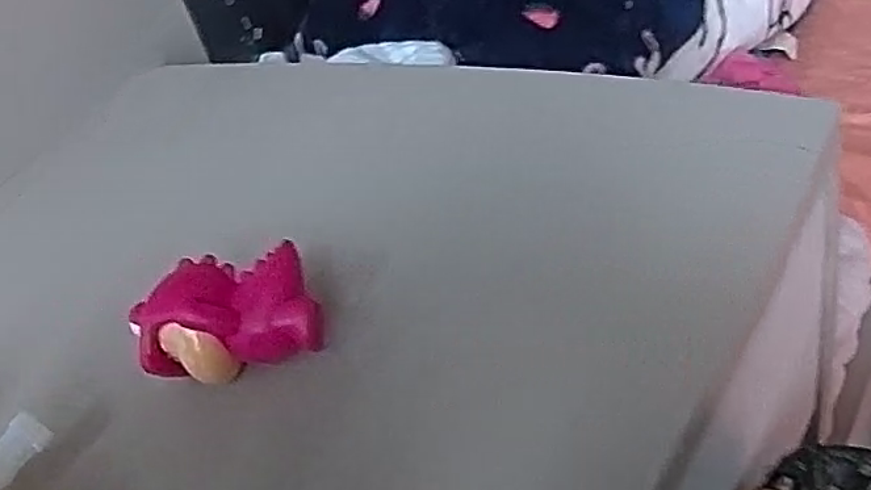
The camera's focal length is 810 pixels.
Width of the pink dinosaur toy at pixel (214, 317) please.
It measures about 1.6 in.
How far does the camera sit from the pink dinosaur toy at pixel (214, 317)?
The camera is 9.7 in from the pink dinosaur toy at pixel (214, 317).
